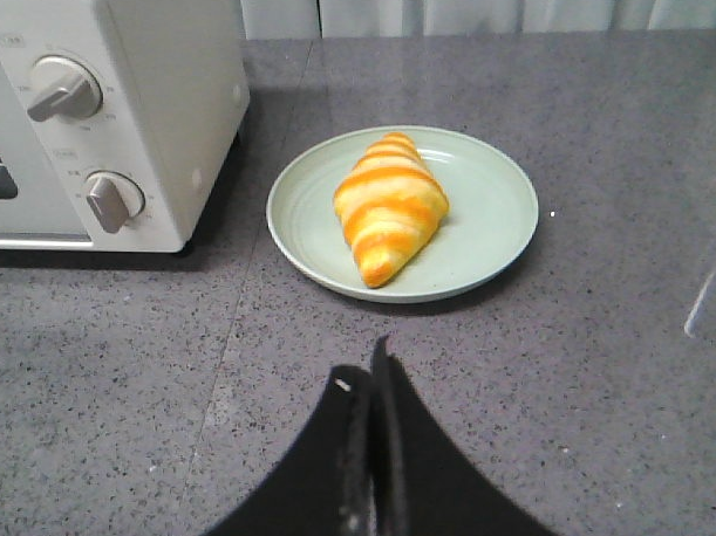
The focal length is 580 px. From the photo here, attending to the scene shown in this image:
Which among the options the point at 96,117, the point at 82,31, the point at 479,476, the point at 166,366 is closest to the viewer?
the point at 479,476

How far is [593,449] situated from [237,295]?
0.784 ft

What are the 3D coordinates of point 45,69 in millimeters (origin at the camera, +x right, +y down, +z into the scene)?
(-159, -101, 293)

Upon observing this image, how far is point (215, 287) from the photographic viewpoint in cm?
40.6

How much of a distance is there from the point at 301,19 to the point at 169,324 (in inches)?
17.69

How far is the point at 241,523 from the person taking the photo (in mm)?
66

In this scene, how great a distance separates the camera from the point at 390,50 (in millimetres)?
659

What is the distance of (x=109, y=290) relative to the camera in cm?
40.9

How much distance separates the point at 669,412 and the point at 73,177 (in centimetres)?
37.0

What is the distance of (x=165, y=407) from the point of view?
1.119ft

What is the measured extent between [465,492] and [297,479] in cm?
2.1

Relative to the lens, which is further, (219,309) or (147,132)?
(219,309)

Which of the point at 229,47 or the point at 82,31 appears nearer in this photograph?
the point at 82,31

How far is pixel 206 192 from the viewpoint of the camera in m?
0.423

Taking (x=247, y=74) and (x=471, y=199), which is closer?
(x=471, y=199)

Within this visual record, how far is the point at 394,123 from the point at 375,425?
482 millimetres

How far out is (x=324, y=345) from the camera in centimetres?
36.7

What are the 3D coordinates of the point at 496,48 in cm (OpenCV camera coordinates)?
(15.6, -24.8, 64.8)

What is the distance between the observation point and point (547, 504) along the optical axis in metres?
0.292

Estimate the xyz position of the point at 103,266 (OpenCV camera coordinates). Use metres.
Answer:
(-0.187, -0.001, 0.427)

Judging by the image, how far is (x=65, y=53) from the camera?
29.0 cm

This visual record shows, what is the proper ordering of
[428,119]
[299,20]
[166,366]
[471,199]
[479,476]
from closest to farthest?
1. [479,476]
2. [166,366]
3. [471,199]
4. [428,119]
5. [299,20]

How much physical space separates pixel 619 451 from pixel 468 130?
1.044ft
